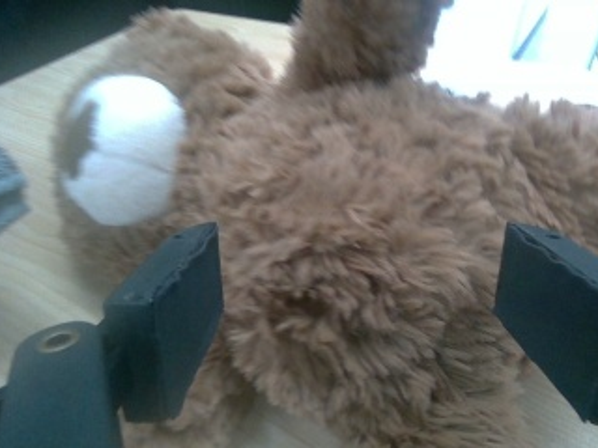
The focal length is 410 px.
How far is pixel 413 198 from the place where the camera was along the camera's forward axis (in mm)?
108

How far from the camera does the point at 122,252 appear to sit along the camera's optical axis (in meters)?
0.188

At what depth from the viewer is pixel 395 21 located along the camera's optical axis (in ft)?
0.473

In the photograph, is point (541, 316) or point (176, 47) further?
point (176, 47)

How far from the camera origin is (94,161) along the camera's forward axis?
16.4 cm

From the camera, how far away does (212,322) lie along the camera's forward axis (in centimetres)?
8.8

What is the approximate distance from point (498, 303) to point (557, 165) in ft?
0.148

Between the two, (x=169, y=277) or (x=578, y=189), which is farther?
(x=578, y=189)

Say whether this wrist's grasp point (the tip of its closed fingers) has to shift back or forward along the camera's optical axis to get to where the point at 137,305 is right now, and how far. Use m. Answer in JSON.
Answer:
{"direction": "back", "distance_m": 0.047}

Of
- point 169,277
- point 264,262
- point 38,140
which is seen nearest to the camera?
point 169,277

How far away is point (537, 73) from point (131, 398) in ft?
1.405

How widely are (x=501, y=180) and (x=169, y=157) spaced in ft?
0.406

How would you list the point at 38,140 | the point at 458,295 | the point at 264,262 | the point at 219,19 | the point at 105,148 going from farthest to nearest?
1. the point at 219,19
2. the point at 38,140
3. the point at 105,148
4. the point at 264,262
5. the point at 458,295

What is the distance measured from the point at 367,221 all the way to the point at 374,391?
0.155ft

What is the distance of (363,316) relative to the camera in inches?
4.17

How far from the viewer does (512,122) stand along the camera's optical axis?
0.110m

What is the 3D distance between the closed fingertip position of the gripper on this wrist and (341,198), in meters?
0.014

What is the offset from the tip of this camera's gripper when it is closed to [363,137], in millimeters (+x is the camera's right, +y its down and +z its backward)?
(4, -33, -13)

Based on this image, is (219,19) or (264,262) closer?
(264,262)

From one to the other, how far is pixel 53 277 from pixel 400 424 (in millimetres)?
223

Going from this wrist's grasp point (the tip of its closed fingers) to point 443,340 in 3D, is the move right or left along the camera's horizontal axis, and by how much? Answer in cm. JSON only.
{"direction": "right", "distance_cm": 2.3}

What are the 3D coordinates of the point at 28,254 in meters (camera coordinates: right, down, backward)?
(-0.169, 0.019, -0.265)

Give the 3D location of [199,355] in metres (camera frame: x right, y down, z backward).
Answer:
(-0.019, 0.026, -0.080)

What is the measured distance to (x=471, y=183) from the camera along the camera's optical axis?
107 mm

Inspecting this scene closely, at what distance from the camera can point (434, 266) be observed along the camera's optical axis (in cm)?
10.3

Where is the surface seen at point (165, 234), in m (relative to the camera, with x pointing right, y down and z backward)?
(-0.057, 0.004, -0.177)

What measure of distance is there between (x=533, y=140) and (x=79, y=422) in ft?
0.384
